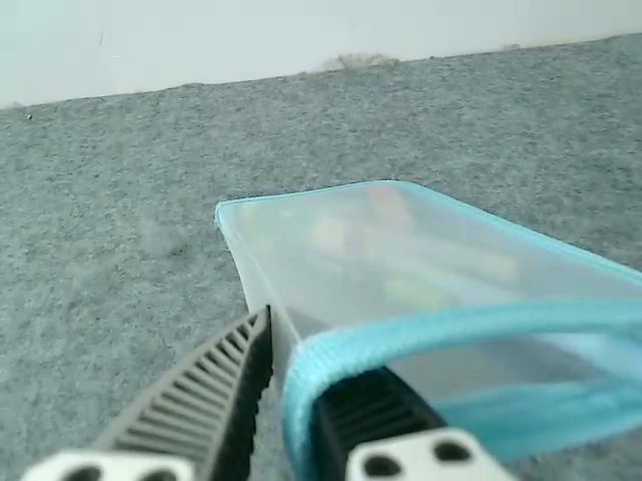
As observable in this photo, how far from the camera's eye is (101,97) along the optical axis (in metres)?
0.415

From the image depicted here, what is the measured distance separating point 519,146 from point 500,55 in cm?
13.9

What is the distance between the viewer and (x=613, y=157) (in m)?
0.311

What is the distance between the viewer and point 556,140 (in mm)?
329

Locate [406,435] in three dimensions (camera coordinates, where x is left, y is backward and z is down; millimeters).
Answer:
(-16, -84, 36)

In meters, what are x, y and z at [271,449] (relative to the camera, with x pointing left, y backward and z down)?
(0.021, -0.194, 0.089)

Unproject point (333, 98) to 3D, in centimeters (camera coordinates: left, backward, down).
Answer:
(-1.2, -38.7, -12.2)

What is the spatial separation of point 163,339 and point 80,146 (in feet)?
0.692

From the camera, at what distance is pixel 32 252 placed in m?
0.285

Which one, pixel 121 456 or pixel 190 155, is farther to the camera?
pixel 190 155

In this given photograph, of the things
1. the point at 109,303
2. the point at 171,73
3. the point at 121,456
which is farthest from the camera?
the point at 171,73

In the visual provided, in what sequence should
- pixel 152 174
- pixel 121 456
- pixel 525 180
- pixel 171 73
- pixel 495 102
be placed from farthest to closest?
1. pixel 171 73
2. pixel 495 102
3. pixel 152 174
4. pixel 525 180
5. pixel 121 456

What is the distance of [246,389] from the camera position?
0.102m

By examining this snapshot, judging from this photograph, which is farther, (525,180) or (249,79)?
(249,79)

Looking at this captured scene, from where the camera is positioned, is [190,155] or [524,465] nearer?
[524,465]

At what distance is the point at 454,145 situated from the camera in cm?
33.3

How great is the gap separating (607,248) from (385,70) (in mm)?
246

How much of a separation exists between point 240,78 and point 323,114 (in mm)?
100

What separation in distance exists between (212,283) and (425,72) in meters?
0.279

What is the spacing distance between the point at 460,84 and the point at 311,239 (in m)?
0.244

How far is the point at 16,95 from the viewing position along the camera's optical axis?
1.333ft

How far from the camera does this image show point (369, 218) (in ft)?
0.825

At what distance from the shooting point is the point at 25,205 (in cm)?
31.7
